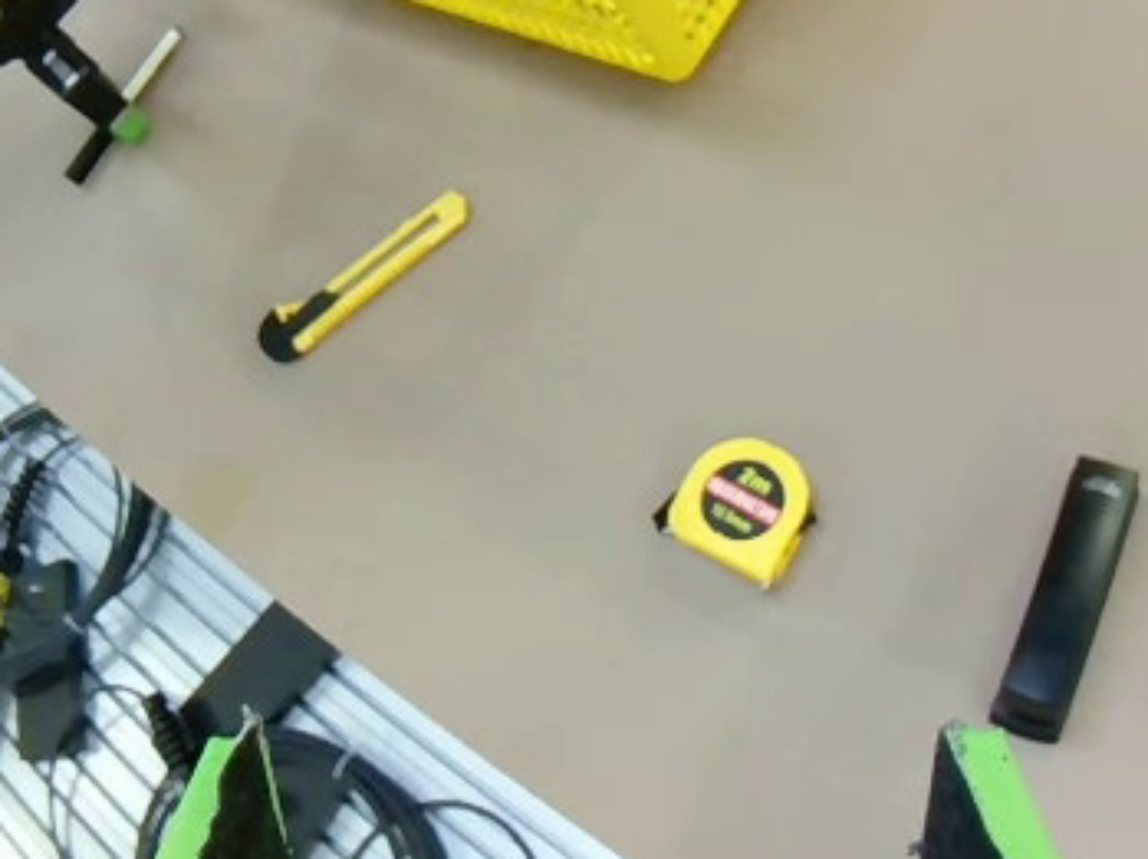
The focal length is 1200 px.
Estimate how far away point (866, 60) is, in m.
0.626
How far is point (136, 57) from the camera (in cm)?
83.9
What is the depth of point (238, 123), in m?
0.769
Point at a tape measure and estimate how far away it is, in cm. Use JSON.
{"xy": [745, 505], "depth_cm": 53.4}
